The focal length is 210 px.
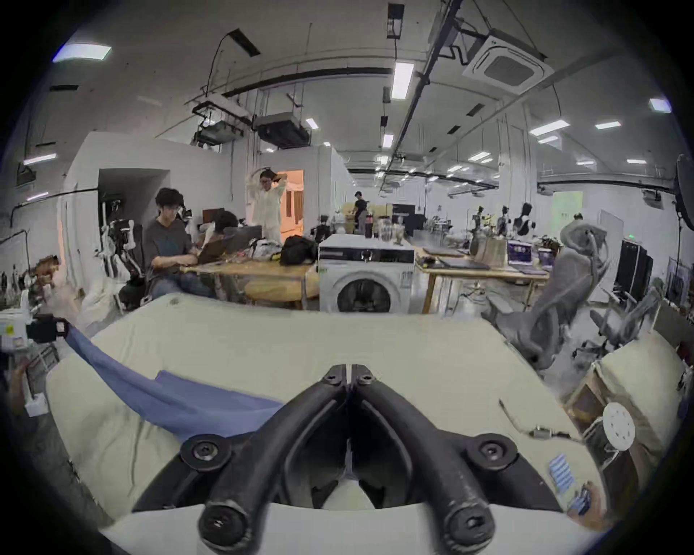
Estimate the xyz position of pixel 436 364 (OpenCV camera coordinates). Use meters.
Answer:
(0.306, 0.296, 0.618)

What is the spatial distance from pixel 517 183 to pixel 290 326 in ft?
21.74

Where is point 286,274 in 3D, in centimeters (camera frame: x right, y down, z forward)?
(-32.5, -2.0, 107.8)

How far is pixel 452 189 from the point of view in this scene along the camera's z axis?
6.75 meters

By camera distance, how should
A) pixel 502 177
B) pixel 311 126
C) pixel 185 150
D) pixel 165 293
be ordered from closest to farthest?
pixel 165 293 → pixel 185 150 → pixel 502 177 → pixel 311 126

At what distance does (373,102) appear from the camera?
5.37 m

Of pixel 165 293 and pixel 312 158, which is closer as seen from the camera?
pixel 165 293

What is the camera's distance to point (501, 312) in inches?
33.58

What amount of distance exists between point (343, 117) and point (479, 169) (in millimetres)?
5412

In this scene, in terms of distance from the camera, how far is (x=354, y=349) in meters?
0.72

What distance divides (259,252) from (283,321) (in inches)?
22.53

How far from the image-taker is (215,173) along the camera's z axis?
452.6 cm

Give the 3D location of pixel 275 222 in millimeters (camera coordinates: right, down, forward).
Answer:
(-922, -707, 2481)

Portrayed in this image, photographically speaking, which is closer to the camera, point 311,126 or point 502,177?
point 502,177

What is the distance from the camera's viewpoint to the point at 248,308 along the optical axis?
1.01 m

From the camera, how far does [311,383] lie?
0.55 meters

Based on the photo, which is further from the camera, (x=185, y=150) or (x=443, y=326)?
(x=185, y=150)

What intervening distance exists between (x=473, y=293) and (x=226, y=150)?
705.0 cm

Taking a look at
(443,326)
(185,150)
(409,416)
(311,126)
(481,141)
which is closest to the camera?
(409,416)

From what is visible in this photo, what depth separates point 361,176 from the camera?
7.37m

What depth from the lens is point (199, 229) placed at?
390.2cm

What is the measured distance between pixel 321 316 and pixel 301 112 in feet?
25.44

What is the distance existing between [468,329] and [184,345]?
1227 mm
